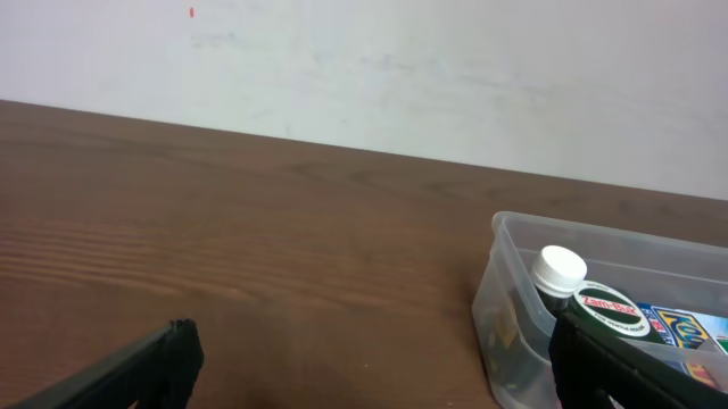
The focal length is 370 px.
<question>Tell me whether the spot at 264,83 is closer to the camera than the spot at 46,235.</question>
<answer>Nope</answer>
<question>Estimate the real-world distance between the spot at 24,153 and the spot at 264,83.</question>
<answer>310 millimetres</answer>
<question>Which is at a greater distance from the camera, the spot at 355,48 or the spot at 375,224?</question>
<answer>The spot at 355,48</answer>
